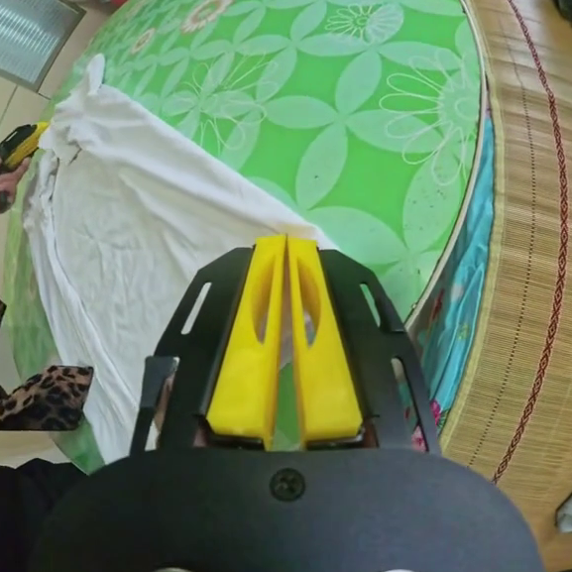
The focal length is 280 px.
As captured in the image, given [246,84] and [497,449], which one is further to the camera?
[497,449]

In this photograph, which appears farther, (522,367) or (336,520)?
(522,367)

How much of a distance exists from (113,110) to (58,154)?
199mm

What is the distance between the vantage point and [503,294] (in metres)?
0.399

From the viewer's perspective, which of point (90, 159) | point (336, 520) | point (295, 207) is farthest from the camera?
point (90, 159)

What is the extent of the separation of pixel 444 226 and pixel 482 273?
36.7 cm

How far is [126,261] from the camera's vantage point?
276 mm

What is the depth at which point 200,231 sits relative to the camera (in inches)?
8.93

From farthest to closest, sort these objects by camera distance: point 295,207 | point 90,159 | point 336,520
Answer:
point 90,159 → point 295,207 → point 336,520

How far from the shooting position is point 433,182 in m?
0.160

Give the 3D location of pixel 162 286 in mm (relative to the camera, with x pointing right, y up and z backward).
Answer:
(-117, -2, -247)

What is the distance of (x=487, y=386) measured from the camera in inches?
15.81

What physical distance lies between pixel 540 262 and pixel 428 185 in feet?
1.359

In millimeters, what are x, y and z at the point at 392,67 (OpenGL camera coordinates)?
(86, 177, -173)

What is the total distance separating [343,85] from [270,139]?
0.254 ft

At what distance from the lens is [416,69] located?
0.540ft

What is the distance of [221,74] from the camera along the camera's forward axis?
24.7 centimetres

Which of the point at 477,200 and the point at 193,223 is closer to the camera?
the point at 193,223

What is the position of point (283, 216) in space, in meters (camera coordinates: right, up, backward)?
(-0.002, 0.050, -0.194)

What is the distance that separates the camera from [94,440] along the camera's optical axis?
0.304 metres

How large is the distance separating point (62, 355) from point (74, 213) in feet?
0.726

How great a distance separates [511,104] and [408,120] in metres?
0.487

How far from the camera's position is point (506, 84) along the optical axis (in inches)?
14.54
